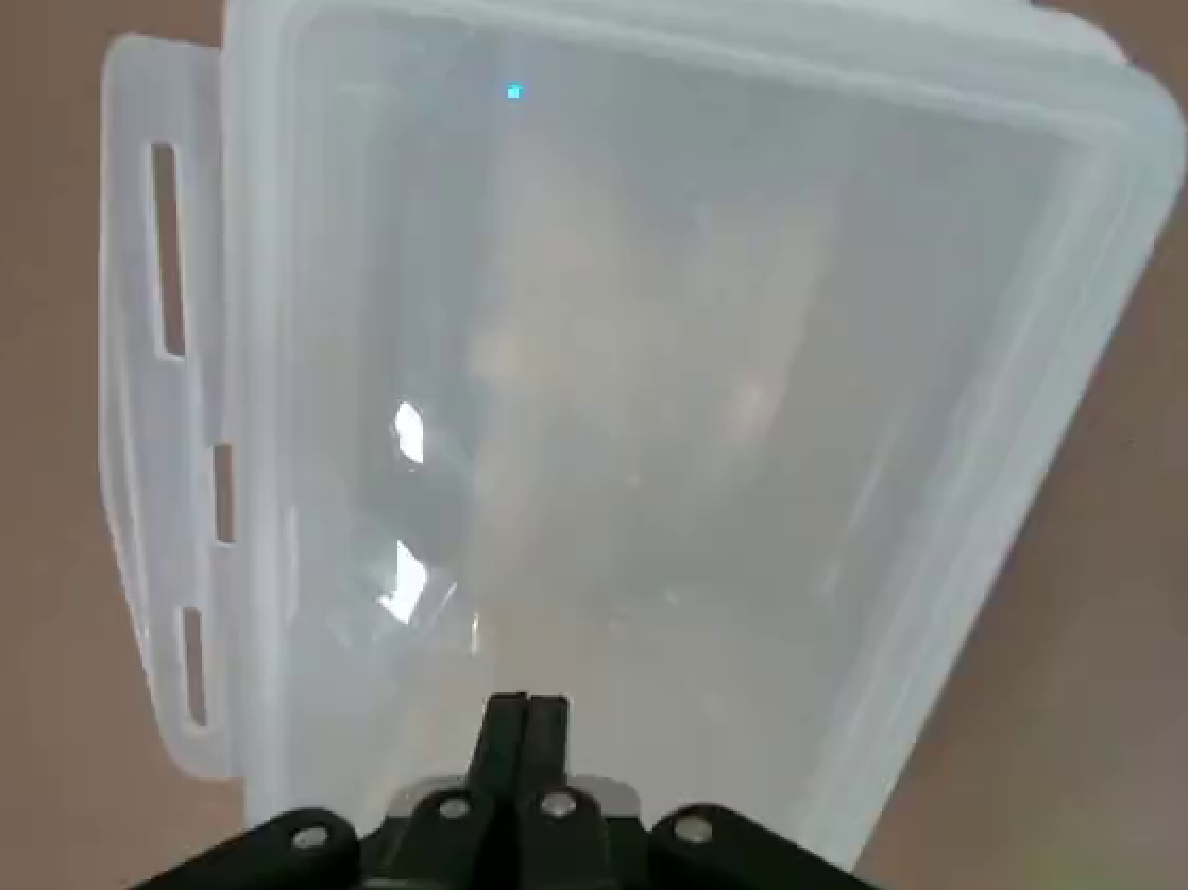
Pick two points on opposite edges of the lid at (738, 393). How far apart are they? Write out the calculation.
True size: about 20.3 cm
Endpoints: (227, 356), (1067, 417)
Size in the image = sqrt((1067 - 227)^2 + (417 - 356)^2) = 842 px
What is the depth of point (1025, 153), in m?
0.18
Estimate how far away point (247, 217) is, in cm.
17.5
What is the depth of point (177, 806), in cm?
37.2
